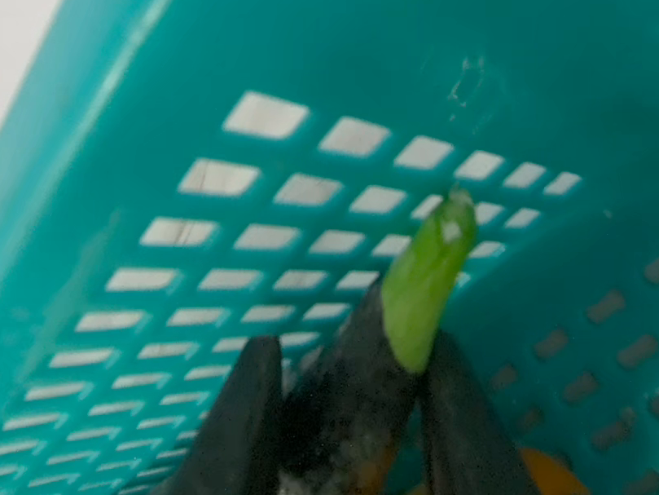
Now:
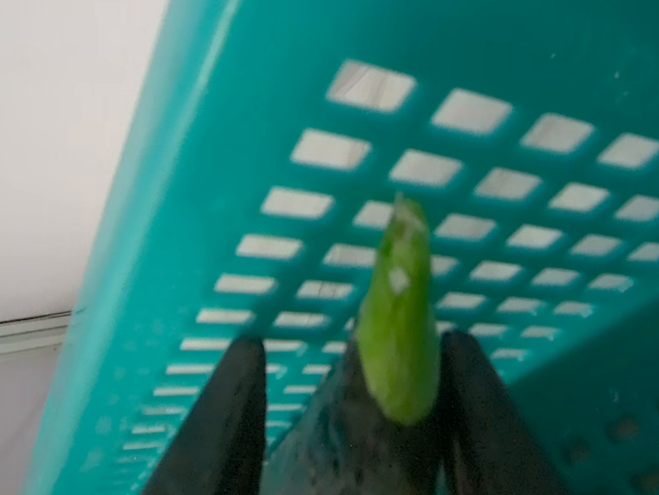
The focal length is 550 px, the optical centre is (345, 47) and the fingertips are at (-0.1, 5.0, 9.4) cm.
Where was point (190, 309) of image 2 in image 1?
[42, 354]
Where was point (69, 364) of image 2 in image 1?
out of view
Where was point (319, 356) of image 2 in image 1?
[181, 384]
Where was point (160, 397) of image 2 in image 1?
out of view
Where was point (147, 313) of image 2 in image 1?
out of view
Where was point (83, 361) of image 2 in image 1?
out of view
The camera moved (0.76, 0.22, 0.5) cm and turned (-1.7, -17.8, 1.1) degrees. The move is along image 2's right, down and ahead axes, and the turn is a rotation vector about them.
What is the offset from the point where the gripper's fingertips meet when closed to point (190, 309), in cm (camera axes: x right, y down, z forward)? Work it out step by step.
Same point in image 1: (42, 354)
Lens distortion: small
Without the rotation = (42, 354) rotated by (1.7, 17.8, -1.1) degrees = (245, 306)
Disparity in x = 245 - 190 = 55 px
Pixels from centre = 245 - 345 = -100 px
Depth = (focal length × move right - pixels from centre × move ahead) / disparity = (550 × 0.76 - (-100) × 0.5) / 55 = (418 - (-50)) / 55 = 468 / 55 = 8.5 cm
Right of the camera ≈ -2.4 cm
Down from the camera ≈ 3.8 cm
Offset = (right, down, depth) - fingertips = (-2.4, 3.8, 8.5) - (-0.1, 5.0, 9.4) = (-2.3, -1.2, -0.9) cm
If I closed now, would that point be between the fingertips? maybe
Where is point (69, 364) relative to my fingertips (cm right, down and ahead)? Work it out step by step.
Same point in image 1: out of view, so can't triangulate
Depth by eye ≈ 10.5 cm
Right of the camera ≈ -5.3 cm
Down from the camera ≈ 5.7 cm
Offset = (right, down, depth) - fingertips = (-5.3, 5.7, 10.5) - (-0.1, 5.0, 9.4) = (-5.2, 0.7, 1.1) cm
If I closed now, would that point be between the fingertips? no
